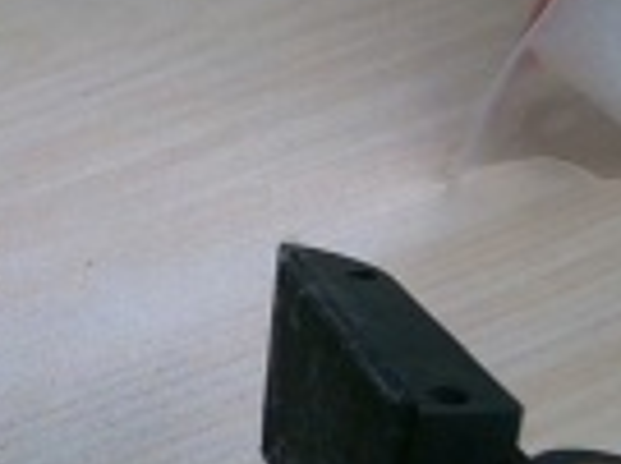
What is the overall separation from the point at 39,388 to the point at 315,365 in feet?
0.223

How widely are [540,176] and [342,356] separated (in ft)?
0.409

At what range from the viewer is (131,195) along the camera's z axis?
180mm

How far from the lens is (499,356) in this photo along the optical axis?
18.1 centimetres

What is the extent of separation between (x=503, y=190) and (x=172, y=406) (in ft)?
0.268

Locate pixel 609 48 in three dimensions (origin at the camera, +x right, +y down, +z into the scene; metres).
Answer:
(0.047, -0.029, 0.184)

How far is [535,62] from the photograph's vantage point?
187 mm

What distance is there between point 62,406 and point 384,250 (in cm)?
6.7

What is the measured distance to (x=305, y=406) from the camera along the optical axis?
0.103 metres

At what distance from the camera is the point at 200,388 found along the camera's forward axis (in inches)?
6.31

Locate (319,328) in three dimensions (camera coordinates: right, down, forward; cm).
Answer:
(0.1, 0.9, 9.9)

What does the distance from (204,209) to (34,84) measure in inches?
1.66

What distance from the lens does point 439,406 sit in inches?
3.21

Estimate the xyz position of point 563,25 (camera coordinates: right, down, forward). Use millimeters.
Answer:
(39, -33, 180)

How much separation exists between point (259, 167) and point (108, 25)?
4.5cm

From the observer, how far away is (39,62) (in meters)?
0.193

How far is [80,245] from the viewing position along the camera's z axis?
170 millimetres

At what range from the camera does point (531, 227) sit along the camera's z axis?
201 mm
